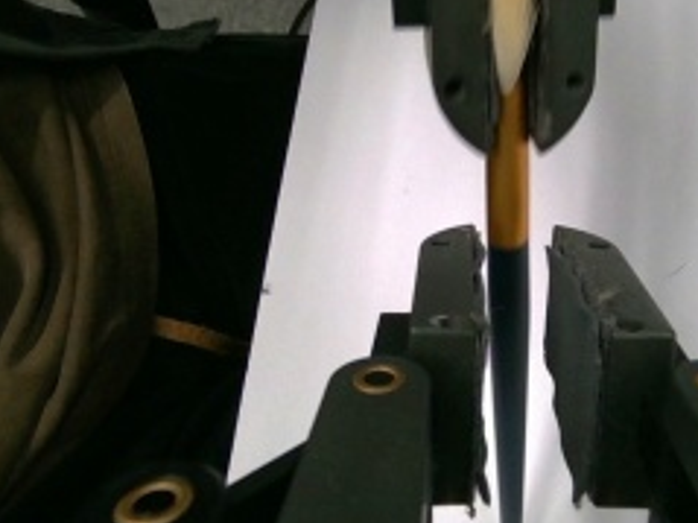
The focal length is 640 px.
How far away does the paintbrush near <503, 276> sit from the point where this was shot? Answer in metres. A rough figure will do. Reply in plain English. The camera sees the paintbrush near <503, 276> at a depth of 0.09 m.
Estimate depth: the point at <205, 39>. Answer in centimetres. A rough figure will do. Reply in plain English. The point at <205, 39> sits 43 cm from the camera.
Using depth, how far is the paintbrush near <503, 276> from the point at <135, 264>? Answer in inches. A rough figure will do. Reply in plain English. From the paintbrush near <503, 276> to the point at <135, 264> it is 11 in.
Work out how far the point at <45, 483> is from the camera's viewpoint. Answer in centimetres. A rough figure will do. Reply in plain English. The distance between the lens and the point at <45, 483> is 30 cm.
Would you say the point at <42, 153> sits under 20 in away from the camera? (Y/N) Y.
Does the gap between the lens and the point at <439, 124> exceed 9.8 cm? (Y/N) Y.
